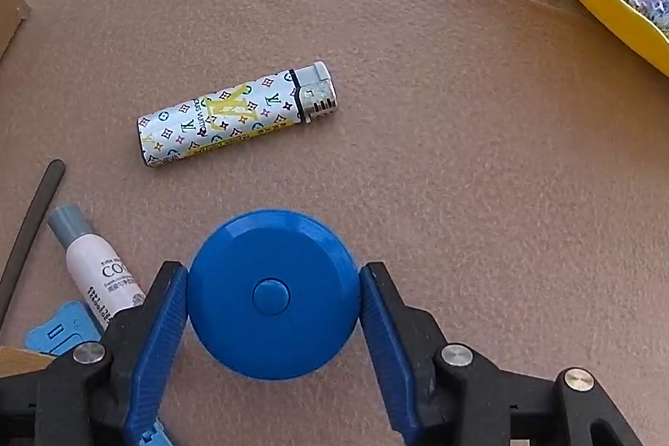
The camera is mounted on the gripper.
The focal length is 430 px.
What's the overall length of the lighter at (287, 97)?
a: 5.1 centimeters b: 8.0 centimeters
Answer: b
which is deeper the small bottle at (98, 272) or the lighter at (287, 97)
a: the small bottle b: the lighter
Answer: b
